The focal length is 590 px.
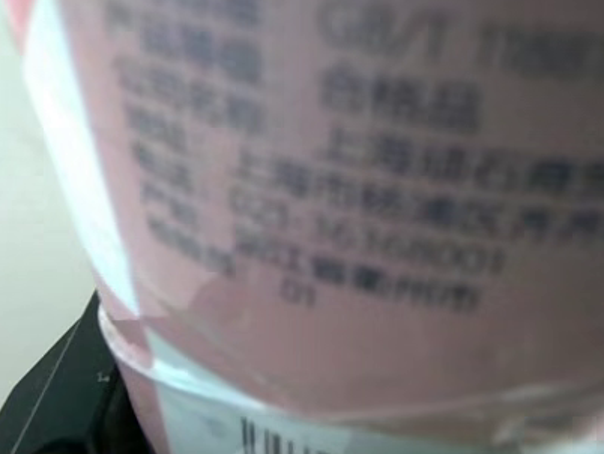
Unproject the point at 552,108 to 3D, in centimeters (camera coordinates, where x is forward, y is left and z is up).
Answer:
(3.9, -1.7, 0.8)

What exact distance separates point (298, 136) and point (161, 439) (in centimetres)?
3.9

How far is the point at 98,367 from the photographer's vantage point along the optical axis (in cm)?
6.6

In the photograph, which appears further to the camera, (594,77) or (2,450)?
(2,450)

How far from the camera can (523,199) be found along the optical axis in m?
0.043

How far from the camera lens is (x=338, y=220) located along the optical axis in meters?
0.046

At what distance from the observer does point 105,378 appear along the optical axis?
2.54 inches

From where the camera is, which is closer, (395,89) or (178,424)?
(395,89)

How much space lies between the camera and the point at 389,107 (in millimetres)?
41

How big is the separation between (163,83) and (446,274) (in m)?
0.027

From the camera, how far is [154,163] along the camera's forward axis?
0.162ft

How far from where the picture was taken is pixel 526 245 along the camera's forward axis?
4.5 cm

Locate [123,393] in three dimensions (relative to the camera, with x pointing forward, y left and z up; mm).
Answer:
(63, 19, -17)

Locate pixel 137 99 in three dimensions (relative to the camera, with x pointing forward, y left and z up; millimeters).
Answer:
(47, 13, 10)

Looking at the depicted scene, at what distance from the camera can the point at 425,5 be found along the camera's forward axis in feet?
0.122

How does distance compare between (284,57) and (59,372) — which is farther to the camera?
(59,372)

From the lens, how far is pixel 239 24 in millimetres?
41
